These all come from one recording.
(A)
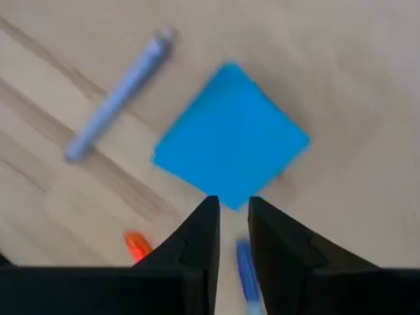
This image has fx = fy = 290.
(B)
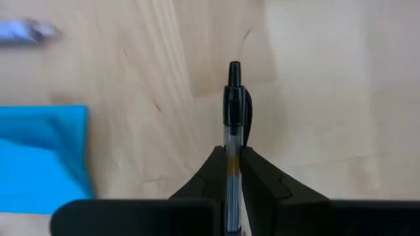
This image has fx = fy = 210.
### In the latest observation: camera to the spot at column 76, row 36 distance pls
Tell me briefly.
I'd estimate 5.4 inches.

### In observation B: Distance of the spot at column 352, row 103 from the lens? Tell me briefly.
4.8 inches from the camera.

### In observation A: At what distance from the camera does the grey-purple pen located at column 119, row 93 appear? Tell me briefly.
I'd estimate 8.6 inches.

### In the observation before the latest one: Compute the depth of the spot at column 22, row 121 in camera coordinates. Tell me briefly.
About 9.8 inches.

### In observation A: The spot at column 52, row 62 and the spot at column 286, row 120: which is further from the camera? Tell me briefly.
Farther: the spot at column 52, row 62

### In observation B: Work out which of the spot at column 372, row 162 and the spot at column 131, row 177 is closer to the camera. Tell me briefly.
The spot at column 372, row 162 is nearer.

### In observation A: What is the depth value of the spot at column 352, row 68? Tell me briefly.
That's 7.1 inches.

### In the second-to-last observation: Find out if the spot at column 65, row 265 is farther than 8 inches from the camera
Yes

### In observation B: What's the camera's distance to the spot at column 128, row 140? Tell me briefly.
5.6 inches or so.

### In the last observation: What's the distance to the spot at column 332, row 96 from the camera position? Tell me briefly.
Roughly 4.8 inches from the viewpoint.

